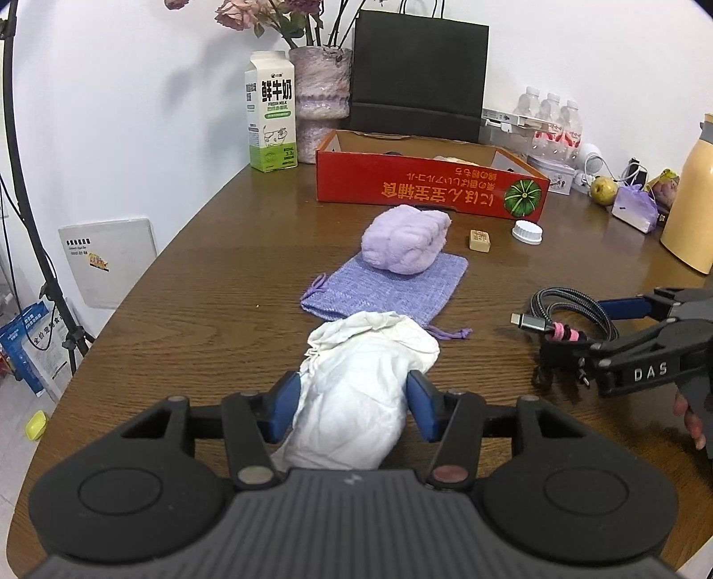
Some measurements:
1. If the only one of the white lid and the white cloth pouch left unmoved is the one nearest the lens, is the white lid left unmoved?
No.
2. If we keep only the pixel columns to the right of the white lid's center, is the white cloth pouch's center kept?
No.
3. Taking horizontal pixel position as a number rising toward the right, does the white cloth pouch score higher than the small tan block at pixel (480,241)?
No.
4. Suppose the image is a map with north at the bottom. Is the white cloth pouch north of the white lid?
Yes.
